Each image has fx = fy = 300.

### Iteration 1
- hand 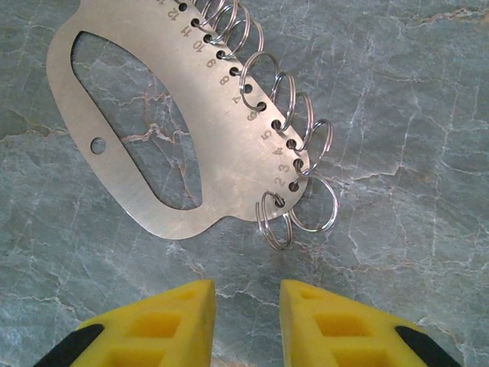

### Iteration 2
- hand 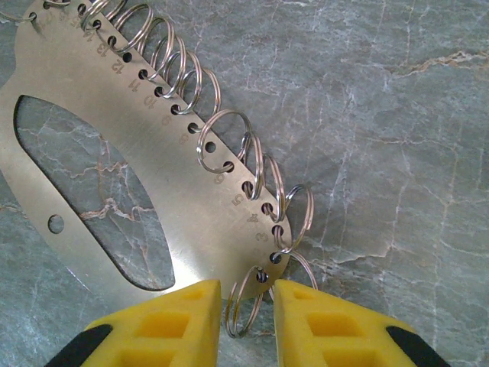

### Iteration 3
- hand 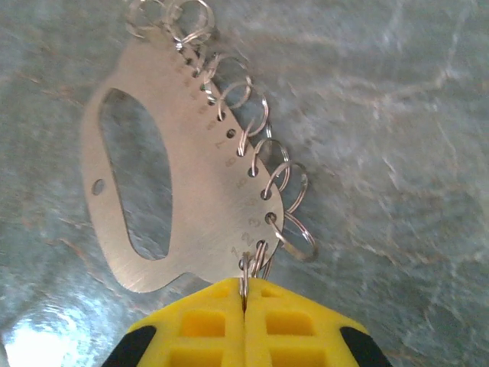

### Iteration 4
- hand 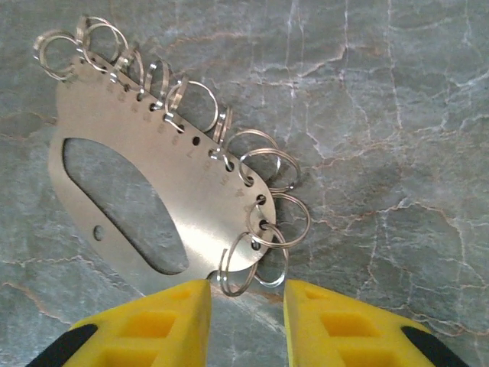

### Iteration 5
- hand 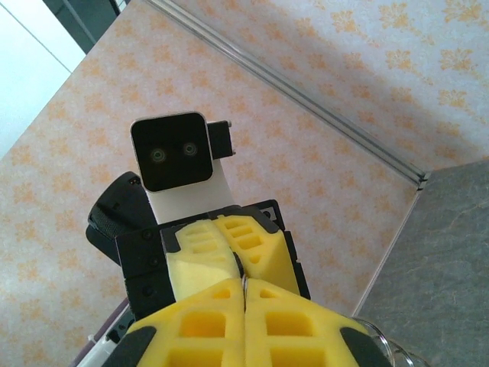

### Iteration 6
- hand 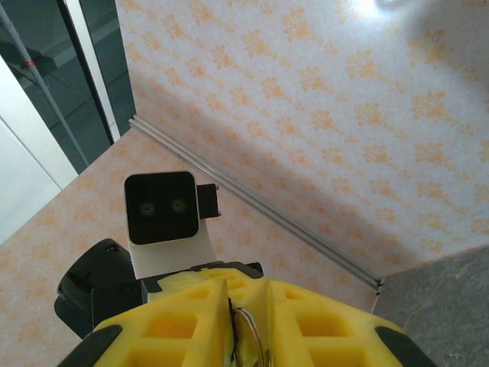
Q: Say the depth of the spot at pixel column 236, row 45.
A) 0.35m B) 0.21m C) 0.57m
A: C
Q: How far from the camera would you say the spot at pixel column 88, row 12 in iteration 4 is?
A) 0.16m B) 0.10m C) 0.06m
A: A
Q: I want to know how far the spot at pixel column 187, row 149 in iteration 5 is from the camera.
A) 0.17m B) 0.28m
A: A
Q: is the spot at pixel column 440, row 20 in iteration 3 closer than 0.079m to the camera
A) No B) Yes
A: A
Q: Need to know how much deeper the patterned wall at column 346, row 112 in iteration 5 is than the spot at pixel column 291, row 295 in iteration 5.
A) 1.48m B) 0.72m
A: B
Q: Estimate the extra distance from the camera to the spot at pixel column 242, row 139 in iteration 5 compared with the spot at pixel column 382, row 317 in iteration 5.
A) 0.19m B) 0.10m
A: A
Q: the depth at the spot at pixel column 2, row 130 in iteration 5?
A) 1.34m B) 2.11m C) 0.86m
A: B
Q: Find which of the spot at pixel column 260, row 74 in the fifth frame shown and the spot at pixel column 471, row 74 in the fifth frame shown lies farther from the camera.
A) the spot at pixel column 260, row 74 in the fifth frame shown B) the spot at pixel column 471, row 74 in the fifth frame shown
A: A
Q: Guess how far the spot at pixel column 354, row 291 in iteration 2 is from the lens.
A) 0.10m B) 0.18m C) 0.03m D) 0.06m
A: A
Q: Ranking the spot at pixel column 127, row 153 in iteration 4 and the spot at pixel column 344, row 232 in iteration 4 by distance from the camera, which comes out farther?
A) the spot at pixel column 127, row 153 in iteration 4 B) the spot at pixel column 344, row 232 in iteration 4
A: A
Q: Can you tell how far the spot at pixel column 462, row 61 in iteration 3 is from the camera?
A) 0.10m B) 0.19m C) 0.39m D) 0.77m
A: A
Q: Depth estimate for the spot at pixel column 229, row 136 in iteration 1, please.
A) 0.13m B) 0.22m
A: A
